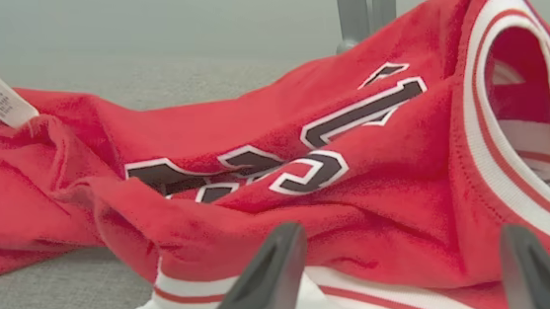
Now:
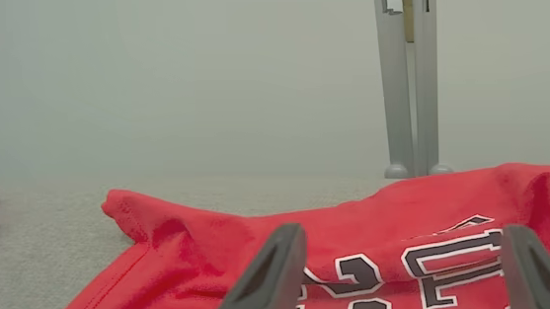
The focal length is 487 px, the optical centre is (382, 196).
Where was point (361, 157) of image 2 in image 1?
[310, 30]
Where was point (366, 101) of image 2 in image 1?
out of view
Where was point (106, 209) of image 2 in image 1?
out of view
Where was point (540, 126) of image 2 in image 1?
out of view
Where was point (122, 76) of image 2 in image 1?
out of view
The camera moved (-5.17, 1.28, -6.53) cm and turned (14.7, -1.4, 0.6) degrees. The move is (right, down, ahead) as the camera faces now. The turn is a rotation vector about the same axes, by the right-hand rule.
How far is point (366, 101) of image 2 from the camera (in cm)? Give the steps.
Match in image 1: out of view, so can't triangulate
Estimated depth: about 72.5 cm
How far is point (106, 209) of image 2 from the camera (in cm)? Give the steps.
Match in image 1: out of view, so can't triangulate
Estimated depth: about 36.9 cm
